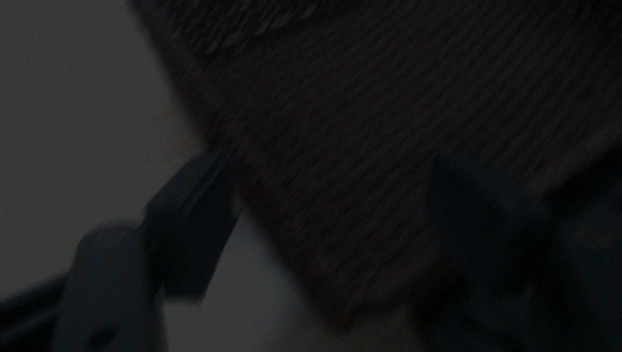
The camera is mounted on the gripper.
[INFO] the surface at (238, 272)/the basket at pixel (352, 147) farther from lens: the basket at pixel (352, 147)
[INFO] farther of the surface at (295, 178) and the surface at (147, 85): the surface at (147, 85)
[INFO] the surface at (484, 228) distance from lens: 0.082 m
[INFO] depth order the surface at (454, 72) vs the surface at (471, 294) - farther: the surface at (454, 72)
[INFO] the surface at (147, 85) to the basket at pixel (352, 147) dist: 0.196 m
